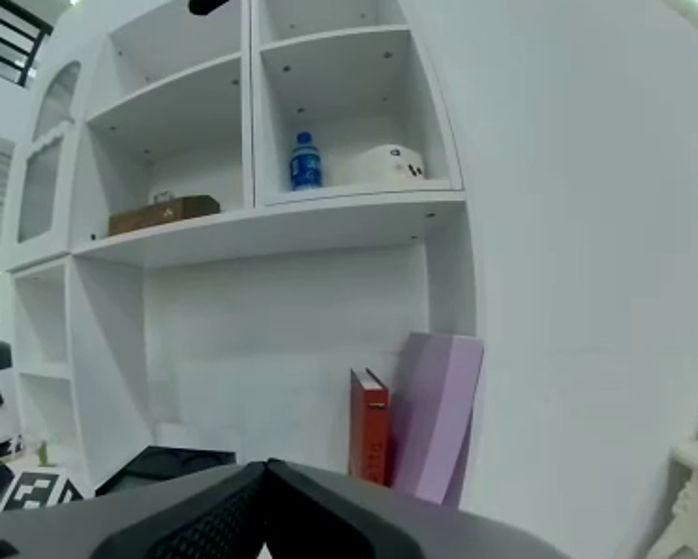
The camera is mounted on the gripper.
Has point (196, 119) got more than 100 cm of space between it and the camera? no
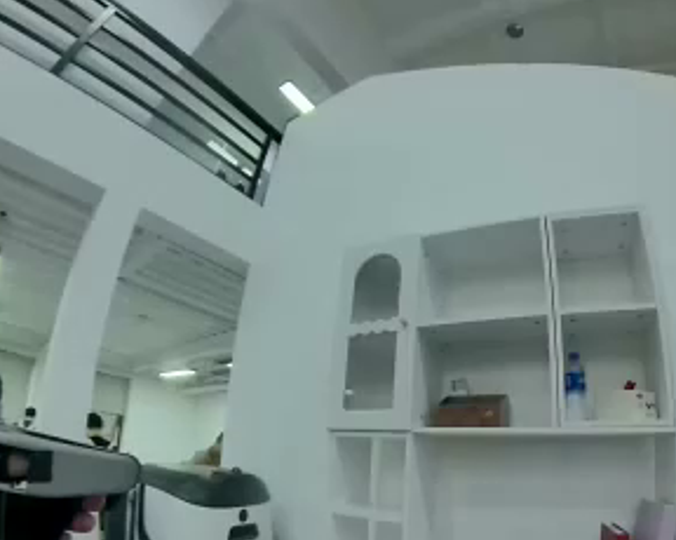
Has point (165, 508) got more than 60 cm of space between it and the camera? yes
